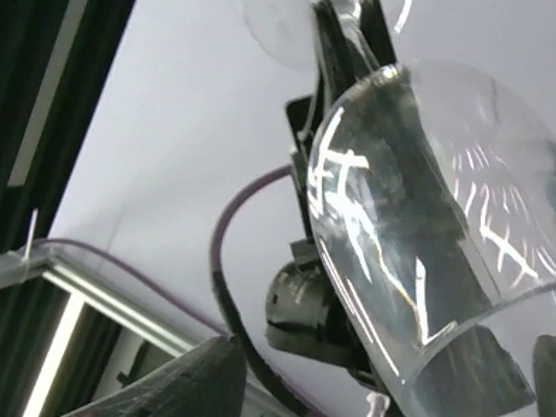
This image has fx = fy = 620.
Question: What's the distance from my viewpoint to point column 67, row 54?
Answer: 2.565 m

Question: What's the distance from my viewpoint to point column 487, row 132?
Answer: 0.162 m

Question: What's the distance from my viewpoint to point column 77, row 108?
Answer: 2.752 m

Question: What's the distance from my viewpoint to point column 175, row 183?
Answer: 0.869 m

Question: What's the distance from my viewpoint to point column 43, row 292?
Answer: 3.281 m

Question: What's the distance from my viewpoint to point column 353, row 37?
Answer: 0.223 m

